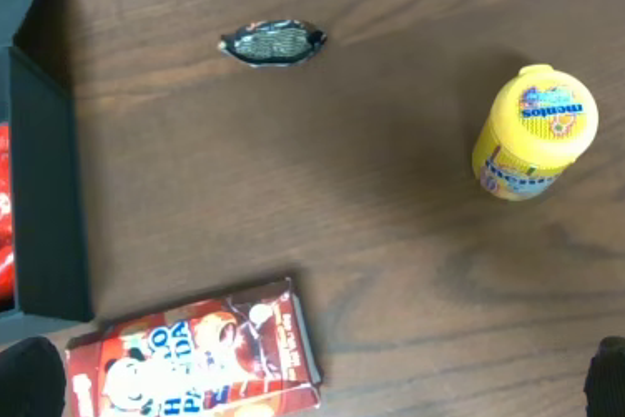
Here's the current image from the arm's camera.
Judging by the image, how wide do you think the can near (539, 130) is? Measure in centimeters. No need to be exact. 6 centimeters
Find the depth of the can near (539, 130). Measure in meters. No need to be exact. 0.29 meters
